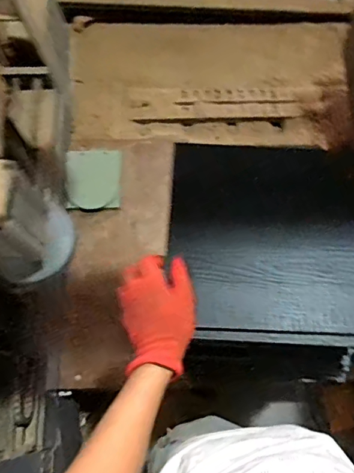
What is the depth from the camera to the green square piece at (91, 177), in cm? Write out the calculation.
Edges: (94, 149), (94, 212)
True size across the view ≈ 17.2 cm
Size in the image = 212 − 149 = 63 px
Focal length ≈ 440 px
Depth = focal length × true size ÷ size in the image = 440 × 17.2 ÷ 63 = 120.1 cm
